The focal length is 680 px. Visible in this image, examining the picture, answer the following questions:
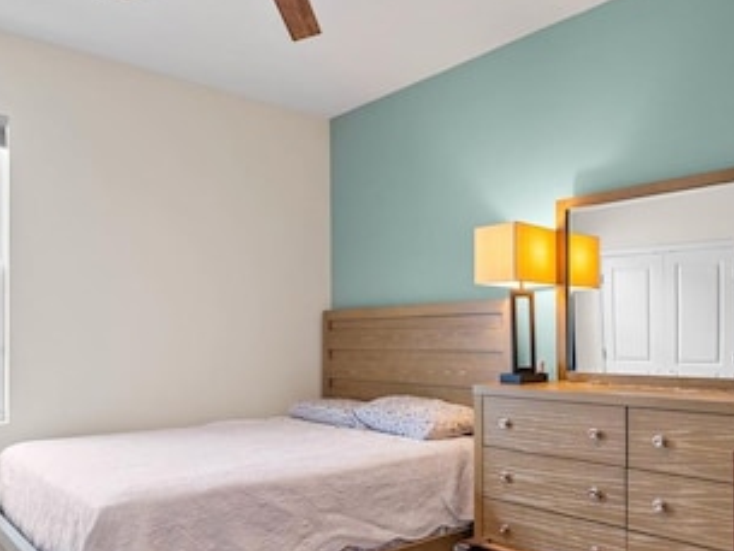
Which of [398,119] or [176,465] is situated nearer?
[176,465]

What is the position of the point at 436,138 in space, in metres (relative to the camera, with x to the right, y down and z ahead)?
(0.38, -0.74, 3.87)

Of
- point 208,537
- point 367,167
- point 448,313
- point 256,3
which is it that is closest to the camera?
point 208,537

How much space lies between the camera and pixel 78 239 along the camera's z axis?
3.49 meters

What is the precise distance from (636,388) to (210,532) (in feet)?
5.77

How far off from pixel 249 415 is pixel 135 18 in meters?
2.20

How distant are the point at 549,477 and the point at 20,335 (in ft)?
8.27

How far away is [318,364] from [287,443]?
1.51 metres

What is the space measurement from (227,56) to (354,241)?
1341mm

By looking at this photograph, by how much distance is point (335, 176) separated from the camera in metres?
4.59

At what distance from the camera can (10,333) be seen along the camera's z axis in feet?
10.6

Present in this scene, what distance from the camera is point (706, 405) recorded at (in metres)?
2.13

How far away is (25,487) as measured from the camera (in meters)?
2.55

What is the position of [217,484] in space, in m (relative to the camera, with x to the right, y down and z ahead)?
(-0.49, 0.69, 2.18)

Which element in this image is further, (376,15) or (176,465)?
(376,15)

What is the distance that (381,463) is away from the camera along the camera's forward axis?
2646 mm

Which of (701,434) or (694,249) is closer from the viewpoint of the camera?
(701,434)

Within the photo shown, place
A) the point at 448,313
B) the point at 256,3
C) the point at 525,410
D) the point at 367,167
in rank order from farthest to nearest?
the point at 367,167 → the point at 448,313 → the point at 256,3 → the point at 525,410

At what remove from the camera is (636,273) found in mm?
2862

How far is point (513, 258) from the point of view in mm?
2881

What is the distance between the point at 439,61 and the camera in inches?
146

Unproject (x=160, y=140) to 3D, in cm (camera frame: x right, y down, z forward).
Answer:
(-114, -72, 384)

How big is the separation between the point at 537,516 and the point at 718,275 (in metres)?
1.14
